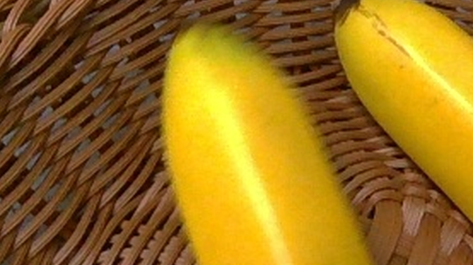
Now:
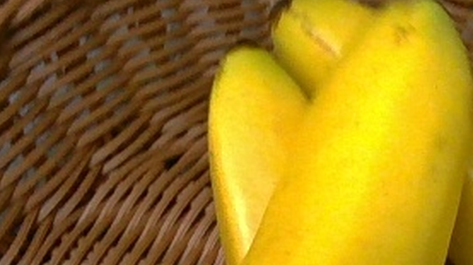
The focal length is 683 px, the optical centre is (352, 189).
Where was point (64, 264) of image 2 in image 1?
[125, 251]
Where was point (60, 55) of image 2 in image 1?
[135, 38]
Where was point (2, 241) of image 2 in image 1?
[66, 227]
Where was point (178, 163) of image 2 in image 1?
hidden
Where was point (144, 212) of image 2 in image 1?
hidden
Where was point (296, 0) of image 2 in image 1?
out of view
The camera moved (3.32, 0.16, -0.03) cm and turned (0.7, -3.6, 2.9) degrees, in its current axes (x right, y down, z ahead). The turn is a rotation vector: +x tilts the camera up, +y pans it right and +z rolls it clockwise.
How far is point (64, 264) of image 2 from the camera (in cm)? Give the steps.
Match in image 1: (125, 251)
Lens distortion: small
With the camera's turn undone = (125, 251) rotated by (-0.7, 3.6, -2.9) degrees = (175, 268)
Disparity in x = 175 - 64 = 111 px
Pixels from centre = 175 - 352 = -177 px
Depth = (focal length * move right - pixels from centre * move ahead) / disparity = (683 * 3.32 - (-177) * (-0.03)) / 111 = (2267.56 - 5.31) / 111 = 2262.25 / 111 = 20.4 cm
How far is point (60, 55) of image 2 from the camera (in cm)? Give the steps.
Match in image 1: (135, 38)
Lens distortion: small
With the camera's turn undone = (135, 38) rotated by (-0.7, 3.6, -2.9) degrees = (175, 59)
Disparity in x = 175 - 60 = 115 px
Pixels from centre = 175 - 352 = -177 px
Depth = (focal length * move right - pixels from centre * move ahead) / disparity = (683 * 3.32 - (-177) * (-0.03)) / 115 = (2267.56 - 5.31) / 115 = 2262.25 / 115 = 19.7 cm
